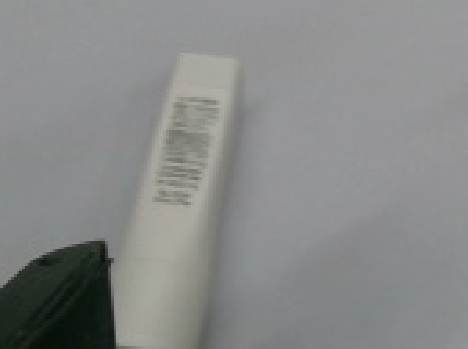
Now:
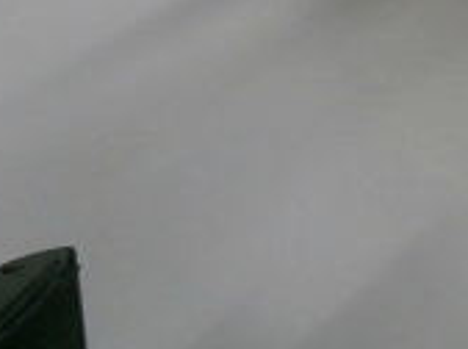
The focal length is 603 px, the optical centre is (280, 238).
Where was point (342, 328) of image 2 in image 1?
out of view
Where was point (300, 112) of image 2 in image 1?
out of view
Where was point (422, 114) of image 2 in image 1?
out of view
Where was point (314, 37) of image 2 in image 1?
out of view
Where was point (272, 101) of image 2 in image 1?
out of view
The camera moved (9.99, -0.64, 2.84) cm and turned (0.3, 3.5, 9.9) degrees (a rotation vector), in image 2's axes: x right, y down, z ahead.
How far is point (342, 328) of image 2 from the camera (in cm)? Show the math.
In image 1: out of view, so can't triangulate
Depth ≈ 13.6 cm
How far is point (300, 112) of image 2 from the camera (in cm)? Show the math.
In image 1: out of view, so can't triangulate
Depth ≈ 16.4 cm
